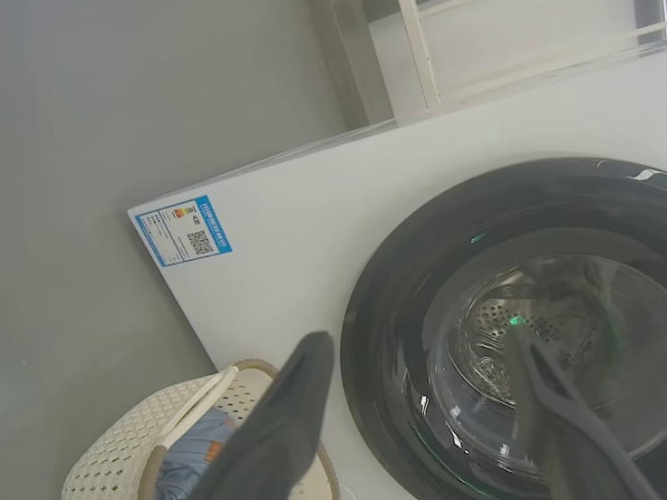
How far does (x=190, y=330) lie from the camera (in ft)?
2.114

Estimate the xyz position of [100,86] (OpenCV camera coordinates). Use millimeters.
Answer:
(-280, -198, 628)

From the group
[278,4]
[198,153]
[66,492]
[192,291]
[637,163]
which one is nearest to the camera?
[637,163]

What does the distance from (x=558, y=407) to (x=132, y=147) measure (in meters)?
0.664

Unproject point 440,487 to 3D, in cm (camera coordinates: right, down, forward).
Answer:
(13.1, 30.3, 52.2)

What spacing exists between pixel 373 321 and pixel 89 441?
12.45 inches

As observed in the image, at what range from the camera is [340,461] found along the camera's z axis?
2.056 ft

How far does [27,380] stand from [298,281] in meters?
0.267

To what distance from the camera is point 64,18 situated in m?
0.607

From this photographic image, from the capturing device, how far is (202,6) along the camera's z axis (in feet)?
2.793

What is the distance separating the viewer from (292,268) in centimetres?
52.6

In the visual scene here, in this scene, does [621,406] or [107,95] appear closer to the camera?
[621,406]

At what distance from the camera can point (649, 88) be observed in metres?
0.337

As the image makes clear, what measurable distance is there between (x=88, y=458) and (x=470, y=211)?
0.434m

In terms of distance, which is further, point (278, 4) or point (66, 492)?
point (278, 4)

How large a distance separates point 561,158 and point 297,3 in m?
1.032

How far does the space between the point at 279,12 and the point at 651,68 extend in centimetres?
94.8

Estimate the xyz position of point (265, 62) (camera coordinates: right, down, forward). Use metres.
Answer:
(-0.132, -0.380, 0.992)

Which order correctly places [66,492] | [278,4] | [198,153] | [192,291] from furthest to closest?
[278,4], [198,153], [192,291], [66,492]

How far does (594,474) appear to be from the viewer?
0.187ft

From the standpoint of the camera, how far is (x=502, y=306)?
0.497 m

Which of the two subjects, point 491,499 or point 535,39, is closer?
point 491,499

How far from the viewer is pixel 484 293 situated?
484mm
